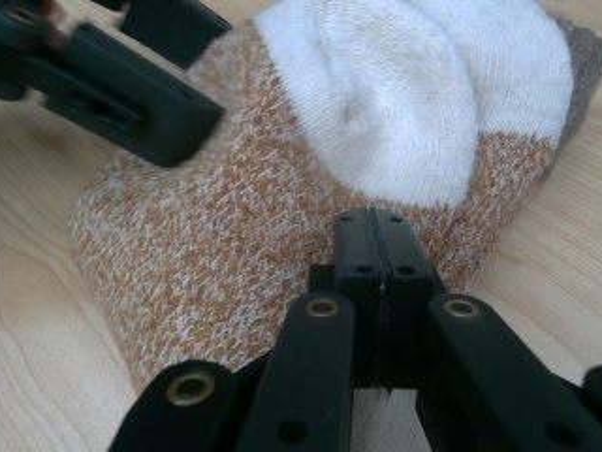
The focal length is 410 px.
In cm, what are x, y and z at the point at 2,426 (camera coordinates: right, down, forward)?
(-9.1, 6.1, 13.1)

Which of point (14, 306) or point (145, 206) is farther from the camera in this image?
point (14, 306)

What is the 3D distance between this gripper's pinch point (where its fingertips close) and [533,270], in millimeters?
72

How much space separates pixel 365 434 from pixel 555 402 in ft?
0.249

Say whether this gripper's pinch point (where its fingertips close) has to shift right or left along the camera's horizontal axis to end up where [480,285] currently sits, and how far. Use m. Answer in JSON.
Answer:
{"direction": "right", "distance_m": 0.046}

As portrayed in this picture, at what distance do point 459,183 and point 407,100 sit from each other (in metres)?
0.024

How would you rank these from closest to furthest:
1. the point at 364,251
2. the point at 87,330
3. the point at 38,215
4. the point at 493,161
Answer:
the point at 364,251 < the point at 493,161 < the point at 87,330 < the point at 38,215

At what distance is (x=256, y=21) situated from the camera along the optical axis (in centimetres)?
12.1

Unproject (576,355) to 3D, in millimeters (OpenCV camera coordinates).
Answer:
(87, 41, 123)

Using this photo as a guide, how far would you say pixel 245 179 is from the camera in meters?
0.097

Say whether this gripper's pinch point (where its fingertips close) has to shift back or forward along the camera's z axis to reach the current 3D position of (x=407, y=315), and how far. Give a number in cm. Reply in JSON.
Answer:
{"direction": "back", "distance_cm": 3.9}

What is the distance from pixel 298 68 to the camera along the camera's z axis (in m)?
0.112

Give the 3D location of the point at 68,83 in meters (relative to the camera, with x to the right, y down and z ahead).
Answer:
(-0.056, -0.035, 0.102)

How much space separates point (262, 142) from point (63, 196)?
112 millimetres

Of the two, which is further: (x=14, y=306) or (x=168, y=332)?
(x=14, y=306)

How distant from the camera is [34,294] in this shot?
0.501 ft

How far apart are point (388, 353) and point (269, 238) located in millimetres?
38

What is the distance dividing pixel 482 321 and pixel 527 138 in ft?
0.198

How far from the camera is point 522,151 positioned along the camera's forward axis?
3.96 inches

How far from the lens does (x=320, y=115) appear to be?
9.8 cm

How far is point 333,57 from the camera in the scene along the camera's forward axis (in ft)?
0.332

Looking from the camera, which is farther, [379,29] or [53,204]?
[53,204]

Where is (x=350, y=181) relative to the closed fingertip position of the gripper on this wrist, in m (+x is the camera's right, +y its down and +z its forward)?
(-0.004, -0.017, -0.012)

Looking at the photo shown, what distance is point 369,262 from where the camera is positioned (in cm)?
7.5

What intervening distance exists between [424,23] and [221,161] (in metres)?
0.059

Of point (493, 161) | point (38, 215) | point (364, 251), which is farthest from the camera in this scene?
point (38, 215)

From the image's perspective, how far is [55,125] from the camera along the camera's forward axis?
197 mm
